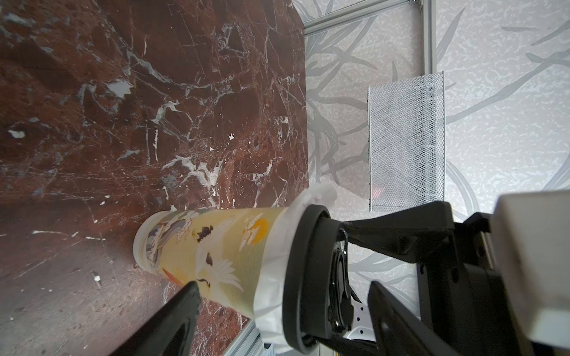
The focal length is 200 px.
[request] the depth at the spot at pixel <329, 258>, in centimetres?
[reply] Around 11.1 centimetres.
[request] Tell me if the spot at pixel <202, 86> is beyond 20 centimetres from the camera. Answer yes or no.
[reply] yes
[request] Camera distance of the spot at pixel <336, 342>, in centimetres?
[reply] Somewhere near 11.2 centimetres.
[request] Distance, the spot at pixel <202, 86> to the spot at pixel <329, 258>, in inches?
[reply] It's about 10.4 inches.
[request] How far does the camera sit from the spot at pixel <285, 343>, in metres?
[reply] Around 0.108 metres.
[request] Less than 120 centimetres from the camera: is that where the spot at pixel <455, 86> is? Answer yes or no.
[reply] yes
